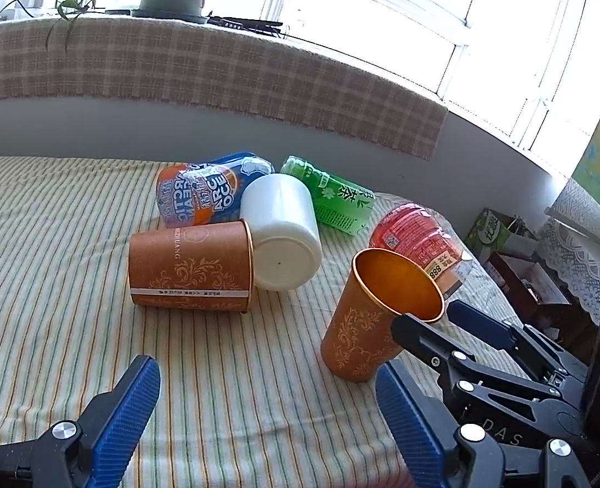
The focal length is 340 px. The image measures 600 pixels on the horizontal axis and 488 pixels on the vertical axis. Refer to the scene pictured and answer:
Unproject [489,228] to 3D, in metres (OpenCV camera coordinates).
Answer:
(0.518, -0.052, 0.826)

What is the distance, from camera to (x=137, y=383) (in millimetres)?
89

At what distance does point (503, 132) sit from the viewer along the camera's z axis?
5.520 ft

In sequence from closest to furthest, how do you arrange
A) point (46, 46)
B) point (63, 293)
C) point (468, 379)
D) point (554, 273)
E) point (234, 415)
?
point (468, 379)
point (234, 415)
point (63, 293)
point (46, 46)
point (554, 273)

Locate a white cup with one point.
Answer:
[282, 232]

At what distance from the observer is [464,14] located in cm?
121.5

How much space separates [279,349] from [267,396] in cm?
4.4

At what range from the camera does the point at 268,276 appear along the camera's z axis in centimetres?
27.8

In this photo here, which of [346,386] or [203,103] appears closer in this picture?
[346,386]

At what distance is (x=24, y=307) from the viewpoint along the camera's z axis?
0.188 meters

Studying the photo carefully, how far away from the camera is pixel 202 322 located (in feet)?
0.802

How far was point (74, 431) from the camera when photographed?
60 millimetres

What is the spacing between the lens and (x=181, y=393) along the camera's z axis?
0.191 m

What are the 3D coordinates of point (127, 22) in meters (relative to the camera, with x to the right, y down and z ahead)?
(-0.238, -0.334, 0.375)

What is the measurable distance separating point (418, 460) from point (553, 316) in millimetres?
978

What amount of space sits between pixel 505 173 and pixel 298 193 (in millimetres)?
747

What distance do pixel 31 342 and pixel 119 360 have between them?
67mm

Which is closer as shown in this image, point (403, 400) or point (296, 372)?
point (403, 400)
